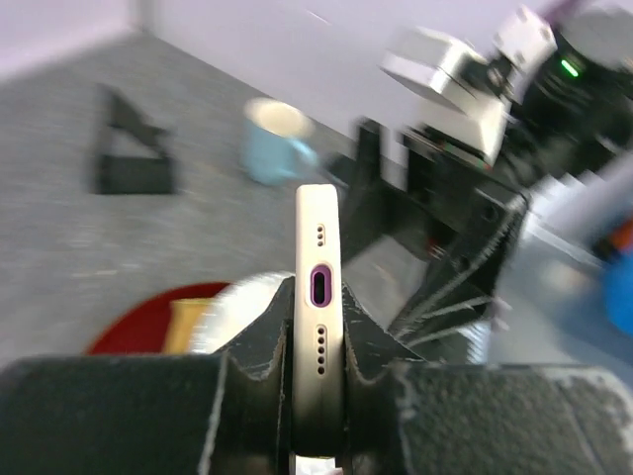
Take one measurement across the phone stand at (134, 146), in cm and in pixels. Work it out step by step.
Actual span ~ 11.4 cm
Opposite edges: (134, 107), (134, 193)
Span in pixels = 193 - 107 = 86 px
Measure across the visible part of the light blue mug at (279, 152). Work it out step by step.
Actual span ~ 12.5 cm
Opposite edges: (279, 102), (279, 183)
Span in pixels = 183 - 102 = 81 px
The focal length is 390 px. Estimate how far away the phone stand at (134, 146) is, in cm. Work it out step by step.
Distance from the camera = focal length * actual span / span in pixels = 390 * 11.4 / 86 = 51.7 cm
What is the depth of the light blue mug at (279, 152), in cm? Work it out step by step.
Distance from the camera = focal length * actual span / span in pixels = 390 * 12.5 / 81 = 60.2 cm
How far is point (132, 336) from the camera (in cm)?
41.0
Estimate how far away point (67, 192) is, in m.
0.503
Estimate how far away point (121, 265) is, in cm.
46.4
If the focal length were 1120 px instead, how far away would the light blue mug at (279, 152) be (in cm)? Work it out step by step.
Distance from the camera = focal length * actual span / span in pixels = 1120 * 12.5 / 81 = 172.8 cm
